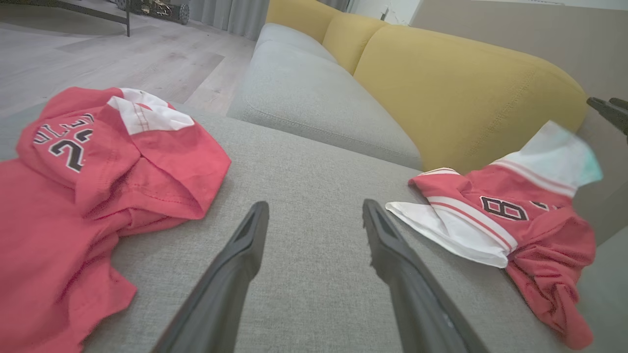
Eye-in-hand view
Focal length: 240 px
From where the picture was taken, the garment at [530, 220] is about 300 millimetres away.
In this image, the depth of the point at [316, 240] is roughly 227 millimetres.
The scene depth at the point at [472, 18] is 1103 millimetres.
The point at [107, 231] lies at roughly 145 millimetres from the camera.
As the crow flies, the garment at [530, 220] to the point at [462, 49] is 684 millimetres.
